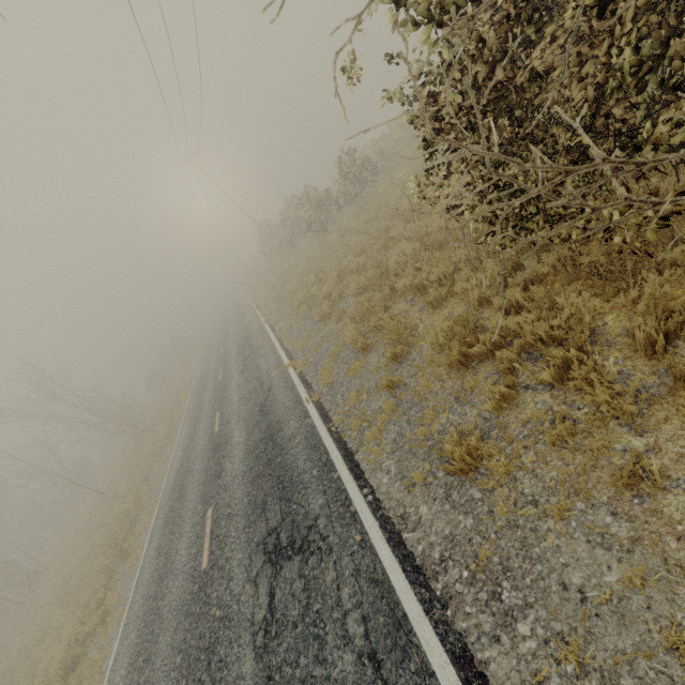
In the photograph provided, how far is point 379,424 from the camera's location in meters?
5.85

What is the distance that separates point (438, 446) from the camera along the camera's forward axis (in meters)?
4.75

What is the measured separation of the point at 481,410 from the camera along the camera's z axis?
4.58m

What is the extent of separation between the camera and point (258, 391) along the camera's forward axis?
11750 millimetres

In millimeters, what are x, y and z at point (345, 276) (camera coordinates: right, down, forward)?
(102, -2498, 13000)

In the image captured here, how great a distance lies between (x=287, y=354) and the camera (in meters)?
12.2

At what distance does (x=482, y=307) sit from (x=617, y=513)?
3.75 meters

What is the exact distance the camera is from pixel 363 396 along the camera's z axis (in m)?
6.89

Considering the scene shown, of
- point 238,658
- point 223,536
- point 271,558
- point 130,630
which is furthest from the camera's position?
point 130,630

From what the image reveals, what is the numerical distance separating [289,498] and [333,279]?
8475 millimetres

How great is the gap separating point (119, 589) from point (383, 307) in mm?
11978

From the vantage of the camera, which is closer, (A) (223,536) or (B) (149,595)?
(A) (223,536)

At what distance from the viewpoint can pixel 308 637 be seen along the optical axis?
412 centimetres

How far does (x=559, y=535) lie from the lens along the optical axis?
10.1 ft

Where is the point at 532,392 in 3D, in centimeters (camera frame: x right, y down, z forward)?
(232, 61, 418)

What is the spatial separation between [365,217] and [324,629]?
1440 centimetres

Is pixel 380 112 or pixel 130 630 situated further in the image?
pixel 380 112

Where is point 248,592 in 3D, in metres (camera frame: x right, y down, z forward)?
(-1.48, 3.96, 5.43)

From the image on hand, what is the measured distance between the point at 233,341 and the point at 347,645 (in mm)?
20080

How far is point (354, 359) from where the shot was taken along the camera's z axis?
832 cm

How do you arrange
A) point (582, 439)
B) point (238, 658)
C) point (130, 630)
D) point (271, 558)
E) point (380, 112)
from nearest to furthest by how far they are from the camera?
point (582, 439) < point (238, 658) < point (271, 558) < point (130, 630) < point (380, 112)

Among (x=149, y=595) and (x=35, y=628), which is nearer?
(x=149, y=595)
